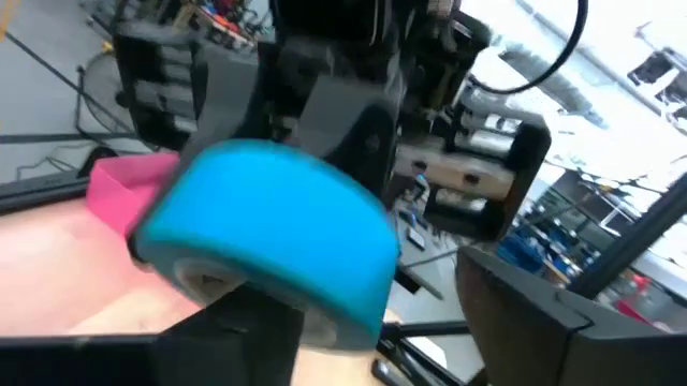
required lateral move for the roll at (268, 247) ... Left.
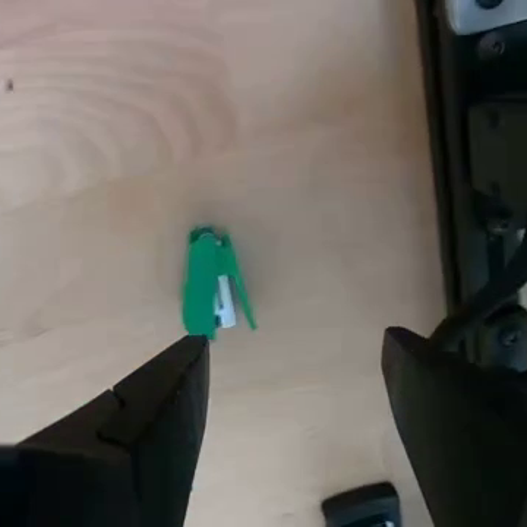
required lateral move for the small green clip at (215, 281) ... Left.
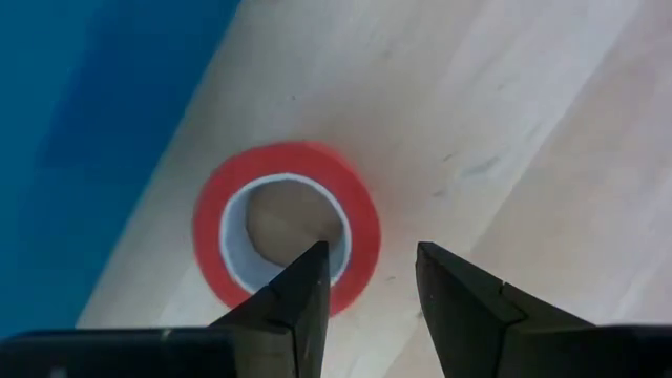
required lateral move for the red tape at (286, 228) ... Left.
